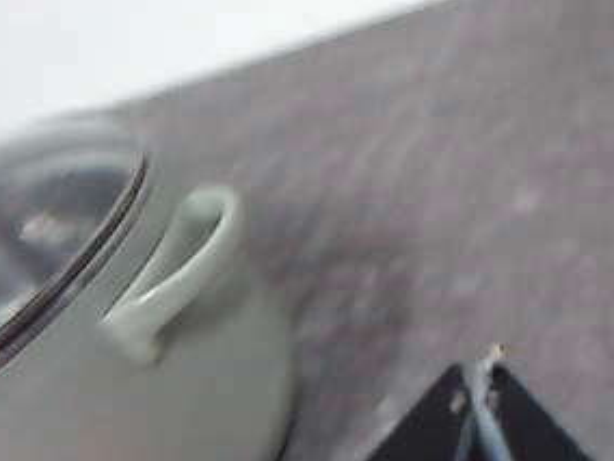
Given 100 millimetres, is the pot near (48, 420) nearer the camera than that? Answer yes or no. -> no
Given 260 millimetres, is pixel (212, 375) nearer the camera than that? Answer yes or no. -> no
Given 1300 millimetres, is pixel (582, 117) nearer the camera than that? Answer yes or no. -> yes
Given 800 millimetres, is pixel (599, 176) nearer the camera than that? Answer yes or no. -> yes
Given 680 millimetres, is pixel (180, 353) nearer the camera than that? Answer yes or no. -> yes
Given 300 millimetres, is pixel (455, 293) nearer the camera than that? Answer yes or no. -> no
